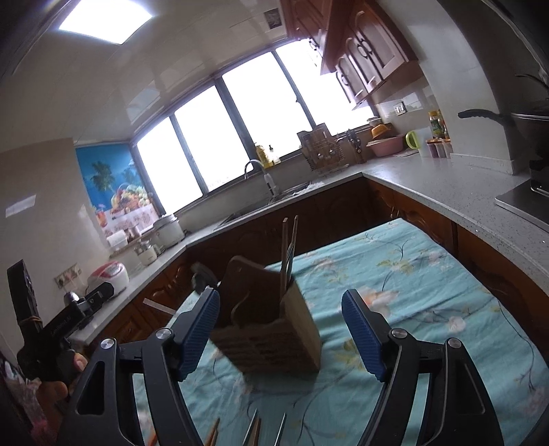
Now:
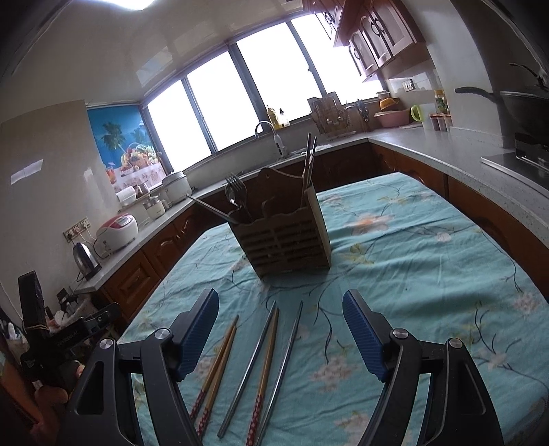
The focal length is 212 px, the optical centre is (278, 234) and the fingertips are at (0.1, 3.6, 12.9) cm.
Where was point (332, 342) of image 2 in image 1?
out of view
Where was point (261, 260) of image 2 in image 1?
[240, 360]
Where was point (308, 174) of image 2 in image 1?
[287, 271]
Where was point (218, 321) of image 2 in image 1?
[200, 420]
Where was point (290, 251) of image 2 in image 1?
[271, 357]
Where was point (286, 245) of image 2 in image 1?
[266, 352]
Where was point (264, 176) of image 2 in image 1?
[236, 268]
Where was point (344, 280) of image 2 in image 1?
[334, 391]
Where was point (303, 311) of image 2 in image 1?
[286, 425]
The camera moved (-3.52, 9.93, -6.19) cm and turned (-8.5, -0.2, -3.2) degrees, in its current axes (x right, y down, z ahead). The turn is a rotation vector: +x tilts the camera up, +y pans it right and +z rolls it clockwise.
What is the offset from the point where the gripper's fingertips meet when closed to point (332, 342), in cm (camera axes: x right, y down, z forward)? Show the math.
Match in image 1: out of view, so can't triangulate
Depth by eye ≈ 20.9 cm
Right of the camera ≈ 6.0 cm
Down from the camera ≈ 12.1 cm
From the fingertips = (right, down, depth) - fingertips = (6.0, 12.1, 20.9) - (0.1, 3.6, 12.9) = (5.9, 8.5, 8.0) cm
Between the fingers? no
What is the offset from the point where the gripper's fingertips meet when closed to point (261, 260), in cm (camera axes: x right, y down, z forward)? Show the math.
Match in image 1: (240, 360)
Lens distortion: too large to triangulate
Depth by eye ≈ 35.8 cm
Right of the camera = (x - centre x) · depth / focal length = (261 - 278) · 35.8 / 212 = -2.9 cm
Down from the camera = (y - centre y) · depth / focal length = (260 - 234) · 35.8 / 212 = 4.4 cm
From the fingertips = (right, down, depth) - fingertips = (-2.9, 4.4, 35.8) - (0.1, 3.6, 12.9) = (-3.0, 0.8, 22.9) cm
Between the fingers? no
